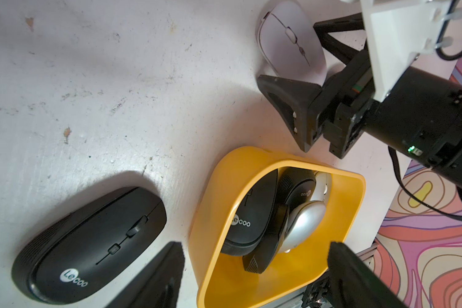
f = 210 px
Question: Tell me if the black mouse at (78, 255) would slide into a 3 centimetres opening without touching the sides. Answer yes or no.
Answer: no

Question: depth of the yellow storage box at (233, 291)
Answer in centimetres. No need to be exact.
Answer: 23

